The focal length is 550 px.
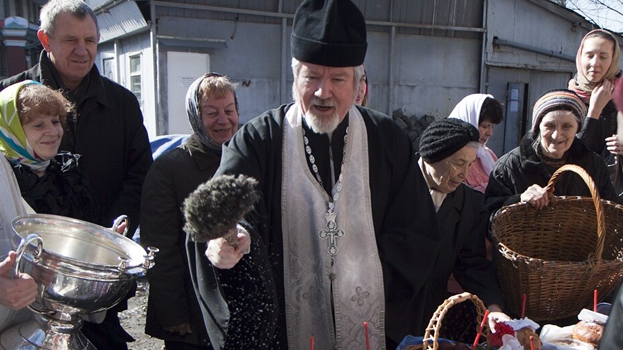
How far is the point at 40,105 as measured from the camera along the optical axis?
7.88 feet

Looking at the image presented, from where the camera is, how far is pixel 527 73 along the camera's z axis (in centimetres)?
1475

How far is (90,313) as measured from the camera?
1.90 metres

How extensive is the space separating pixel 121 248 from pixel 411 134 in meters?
11.2

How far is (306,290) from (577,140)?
6.67 ft

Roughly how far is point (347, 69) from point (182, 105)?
9100 millimetres

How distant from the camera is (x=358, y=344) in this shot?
2.19m

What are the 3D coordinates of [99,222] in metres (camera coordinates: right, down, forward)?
(-1.07, 0.24, 2.74)

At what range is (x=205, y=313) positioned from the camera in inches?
78.8

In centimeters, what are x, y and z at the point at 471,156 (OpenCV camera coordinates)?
(79, -9, 278)

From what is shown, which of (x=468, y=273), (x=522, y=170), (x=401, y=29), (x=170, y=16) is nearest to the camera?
(x=468, y=273)

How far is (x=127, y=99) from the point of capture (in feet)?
10.2

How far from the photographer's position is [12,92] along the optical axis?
95.9 inches

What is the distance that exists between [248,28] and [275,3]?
0.81m

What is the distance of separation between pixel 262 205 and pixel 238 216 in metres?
0.55

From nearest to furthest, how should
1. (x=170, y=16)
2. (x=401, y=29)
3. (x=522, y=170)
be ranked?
(x=522, y=170) < (x=170, y=16) < (x=401, y=29)

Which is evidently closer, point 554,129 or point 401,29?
point 554,129

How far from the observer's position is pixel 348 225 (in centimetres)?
221

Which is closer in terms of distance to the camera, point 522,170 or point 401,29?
point 522,170

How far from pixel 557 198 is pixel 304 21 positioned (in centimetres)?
166

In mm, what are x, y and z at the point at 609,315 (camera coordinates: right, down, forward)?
(656, 310, 1240)

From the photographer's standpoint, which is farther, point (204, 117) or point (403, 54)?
point (403, 54)

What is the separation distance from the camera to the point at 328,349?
223 centimetres
